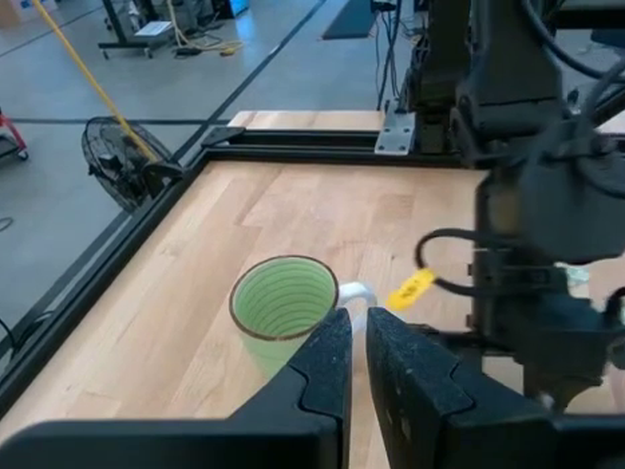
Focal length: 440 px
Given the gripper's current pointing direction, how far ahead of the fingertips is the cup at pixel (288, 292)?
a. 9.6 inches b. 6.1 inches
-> a.
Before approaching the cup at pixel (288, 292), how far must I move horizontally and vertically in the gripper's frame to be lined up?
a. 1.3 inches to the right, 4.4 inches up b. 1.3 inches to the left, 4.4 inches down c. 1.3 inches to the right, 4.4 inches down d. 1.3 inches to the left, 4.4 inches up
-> b.
